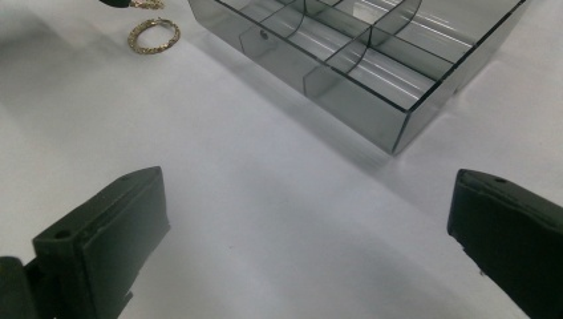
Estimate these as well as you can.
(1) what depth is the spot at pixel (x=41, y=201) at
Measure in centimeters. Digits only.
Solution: 16.8
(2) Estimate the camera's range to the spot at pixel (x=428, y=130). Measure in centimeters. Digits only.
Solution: 16.3
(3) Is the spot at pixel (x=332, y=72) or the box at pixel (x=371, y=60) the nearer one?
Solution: spot at pixel (x=332, y=72)
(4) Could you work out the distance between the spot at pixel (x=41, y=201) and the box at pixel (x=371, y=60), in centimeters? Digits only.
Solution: 22.2
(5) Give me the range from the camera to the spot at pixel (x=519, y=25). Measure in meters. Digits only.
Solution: 0.199
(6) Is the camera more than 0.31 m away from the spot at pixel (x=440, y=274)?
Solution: No
